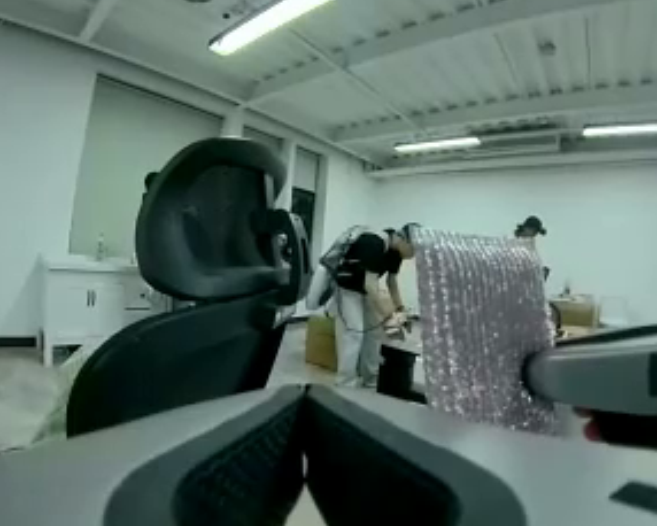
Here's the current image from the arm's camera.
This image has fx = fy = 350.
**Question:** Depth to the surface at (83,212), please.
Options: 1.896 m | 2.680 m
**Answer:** 2.680 m

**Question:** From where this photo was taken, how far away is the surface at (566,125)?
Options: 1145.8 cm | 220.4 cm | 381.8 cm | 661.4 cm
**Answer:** 381.8 cm

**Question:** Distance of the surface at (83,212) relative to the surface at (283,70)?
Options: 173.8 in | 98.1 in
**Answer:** 98.1 in

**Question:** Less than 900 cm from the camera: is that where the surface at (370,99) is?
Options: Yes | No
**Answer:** Yes

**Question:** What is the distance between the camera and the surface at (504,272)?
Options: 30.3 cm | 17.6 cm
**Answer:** 17.6 cm

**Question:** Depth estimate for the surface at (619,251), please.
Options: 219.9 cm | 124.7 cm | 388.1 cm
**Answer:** 388.1 cm

